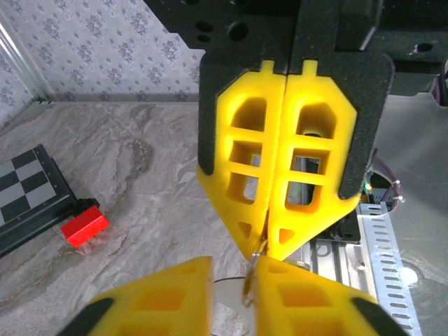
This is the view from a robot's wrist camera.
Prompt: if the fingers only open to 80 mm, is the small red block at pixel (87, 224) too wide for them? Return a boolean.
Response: False

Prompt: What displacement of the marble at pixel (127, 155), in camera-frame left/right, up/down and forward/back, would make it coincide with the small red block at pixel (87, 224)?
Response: 9 mm left; 112 mm down; 142 mm back

